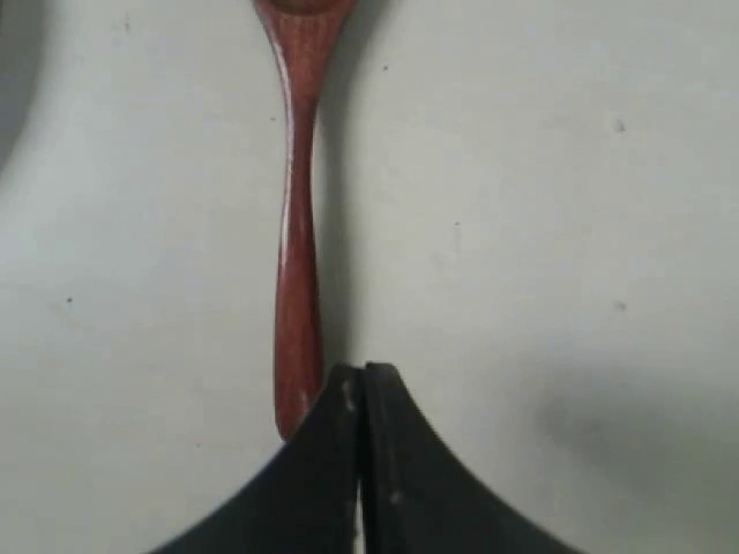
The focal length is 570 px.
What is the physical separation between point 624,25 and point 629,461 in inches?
5.43

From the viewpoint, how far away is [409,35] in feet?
0.590

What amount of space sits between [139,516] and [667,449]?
0.169 m

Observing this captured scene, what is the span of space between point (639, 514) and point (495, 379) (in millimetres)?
63

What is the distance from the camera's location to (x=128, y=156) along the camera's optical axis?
17.8cm

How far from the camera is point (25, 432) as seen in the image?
0.587ft

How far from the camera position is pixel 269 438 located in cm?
18.1

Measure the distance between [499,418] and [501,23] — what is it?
0.410 feet

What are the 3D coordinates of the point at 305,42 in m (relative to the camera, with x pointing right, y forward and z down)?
(-0.018, 0.164, -0.061)

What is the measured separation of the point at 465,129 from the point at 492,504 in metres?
0.132

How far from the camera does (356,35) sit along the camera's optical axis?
0.589 feet

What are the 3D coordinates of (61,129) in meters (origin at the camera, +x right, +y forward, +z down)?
(-0.095, 0.178, -0.038)

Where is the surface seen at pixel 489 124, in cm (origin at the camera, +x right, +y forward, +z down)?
(3.8, 18.1, -4.1)

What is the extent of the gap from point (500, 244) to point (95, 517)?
154mm

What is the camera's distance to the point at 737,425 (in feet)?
0.602

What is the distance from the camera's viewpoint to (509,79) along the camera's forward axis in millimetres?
181

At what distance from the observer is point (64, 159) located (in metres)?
0.178

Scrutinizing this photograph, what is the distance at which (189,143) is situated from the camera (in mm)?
179
